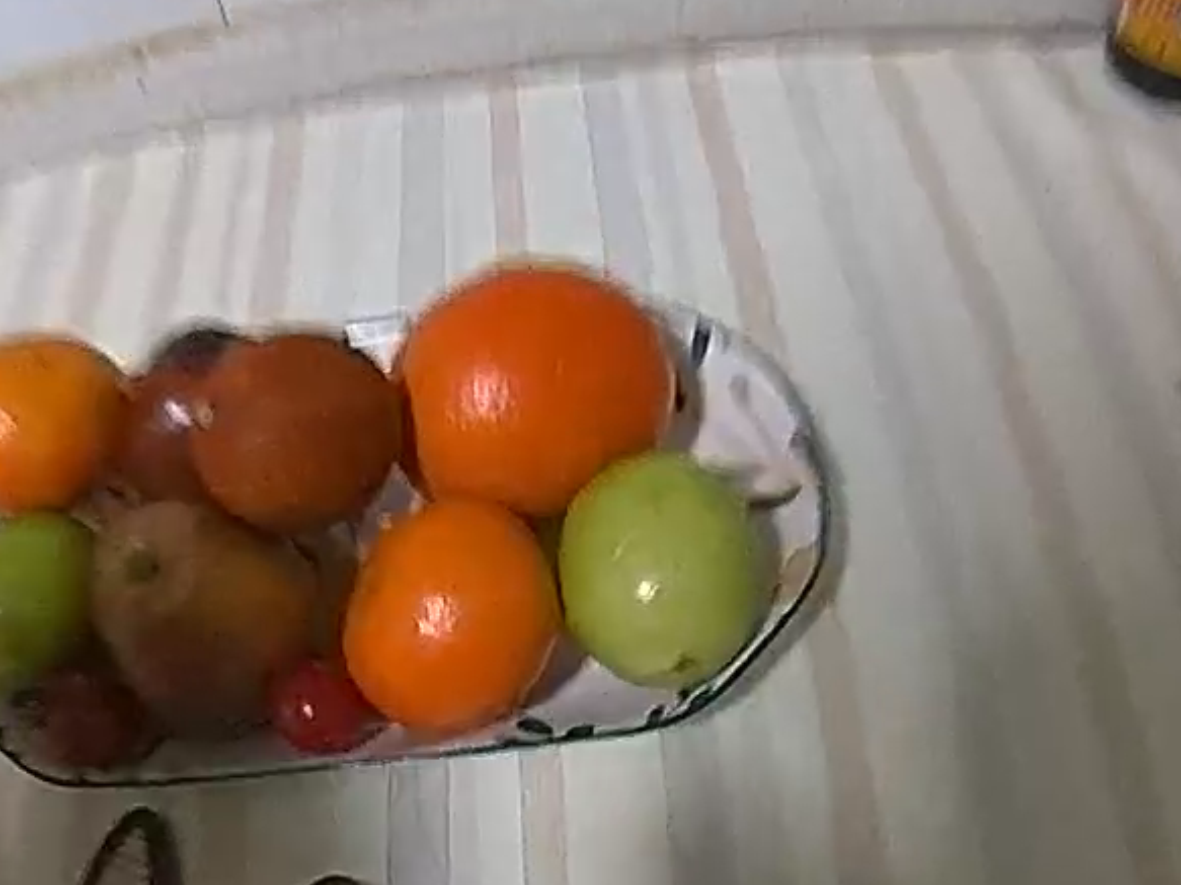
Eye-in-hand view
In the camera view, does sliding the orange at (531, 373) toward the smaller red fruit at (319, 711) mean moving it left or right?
left
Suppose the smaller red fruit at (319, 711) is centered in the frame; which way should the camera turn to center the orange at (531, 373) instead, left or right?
right
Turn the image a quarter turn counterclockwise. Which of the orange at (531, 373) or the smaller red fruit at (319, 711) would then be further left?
the orange
